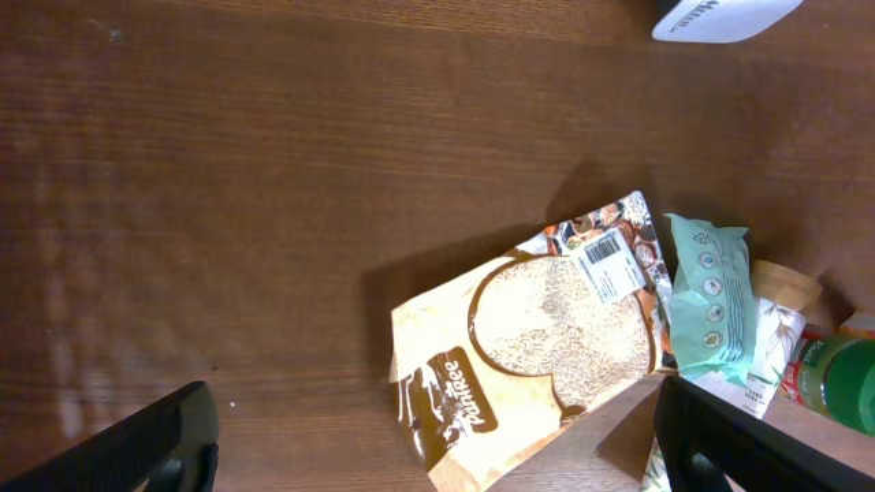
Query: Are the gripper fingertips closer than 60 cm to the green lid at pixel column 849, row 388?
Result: Yes.
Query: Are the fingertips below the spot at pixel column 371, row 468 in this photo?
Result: No.
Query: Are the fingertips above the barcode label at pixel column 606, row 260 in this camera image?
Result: No.
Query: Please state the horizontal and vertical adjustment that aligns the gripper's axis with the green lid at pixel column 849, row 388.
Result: 28.1 cm to the right, 14.7 cm down.
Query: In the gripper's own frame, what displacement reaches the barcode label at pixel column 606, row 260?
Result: 12.6 cm to the right, 8.3 cm down, 22.4 cm forward.
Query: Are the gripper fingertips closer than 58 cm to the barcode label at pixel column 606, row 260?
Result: Yes.
